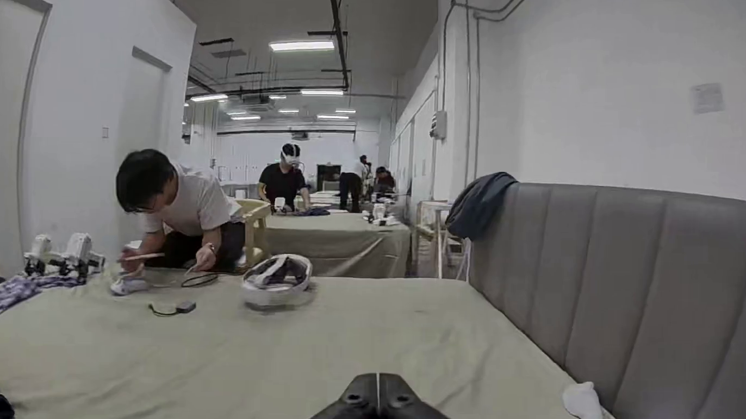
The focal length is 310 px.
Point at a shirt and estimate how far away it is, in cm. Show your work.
Location: (283, 185)
Opposite edges: (266, 192), (303, 175)
Span in pixels = sqrt((303 - 266)^2 + (192 - 175)^2) = 41 px
True span: about 44.2 cm
Depth = focal length * true span / span in pixels = 310 * 44.2 / 41 = 334.2 cm
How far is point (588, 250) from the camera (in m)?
0.492
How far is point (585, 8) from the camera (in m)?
1.681
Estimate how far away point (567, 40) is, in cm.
204.6
